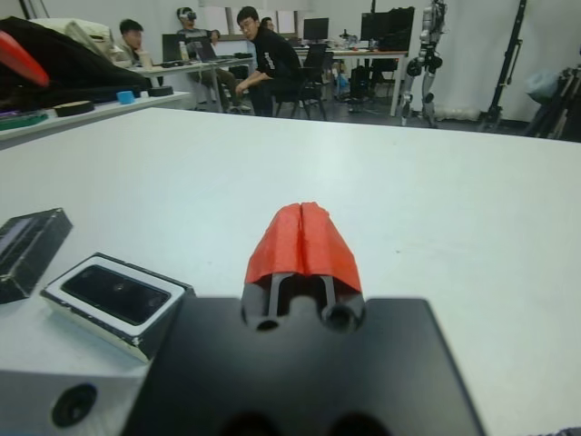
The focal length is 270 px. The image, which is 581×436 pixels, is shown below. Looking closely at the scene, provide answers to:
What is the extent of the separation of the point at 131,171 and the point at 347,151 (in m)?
0.357

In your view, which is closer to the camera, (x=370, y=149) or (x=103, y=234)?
(x=103, y=234)

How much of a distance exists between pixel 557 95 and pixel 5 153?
297.8 centimetres

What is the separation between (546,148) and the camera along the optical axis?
43.0cm

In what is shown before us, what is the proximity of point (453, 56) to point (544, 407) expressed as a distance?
336.8 centimetres

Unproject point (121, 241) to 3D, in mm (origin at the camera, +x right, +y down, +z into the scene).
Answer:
(-182, 6, 276)

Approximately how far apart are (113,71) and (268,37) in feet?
6.147

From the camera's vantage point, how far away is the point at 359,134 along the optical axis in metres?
0.540

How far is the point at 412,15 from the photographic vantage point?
109.63 inches

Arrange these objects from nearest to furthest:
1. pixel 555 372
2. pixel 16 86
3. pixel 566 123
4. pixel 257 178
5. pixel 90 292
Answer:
pixel 555 372 → pixel 90 292 → pixel 257 178 → pixel 16 86 → pixel 566 123

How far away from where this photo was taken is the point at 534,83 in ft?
6.972

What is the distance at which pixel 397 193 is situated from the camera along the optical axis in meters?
0.328

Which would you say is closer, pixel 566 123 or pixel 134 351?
pixel 134 351

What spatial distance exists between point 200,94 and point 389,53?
2198 millimetres

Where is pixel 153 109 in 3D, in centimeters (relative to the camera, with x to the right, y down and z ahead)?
(-47.9, -41.3, 88.9)

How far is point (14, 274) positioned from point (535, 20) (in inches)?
133.09

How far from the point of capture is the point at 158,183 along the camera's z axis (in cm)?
39.2

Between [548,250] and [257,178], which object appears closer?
[548,250]

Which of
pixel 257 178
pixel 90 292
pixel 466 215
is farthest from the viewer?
pixel 257 178

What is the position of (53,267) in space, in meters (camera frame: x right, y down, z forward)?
(-0.226, 0.030, 0.245)

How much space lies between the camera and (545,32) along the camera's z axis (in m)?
2.105

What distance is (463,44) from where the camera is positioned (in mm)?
2517

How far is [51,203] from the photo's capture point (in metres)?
0.358
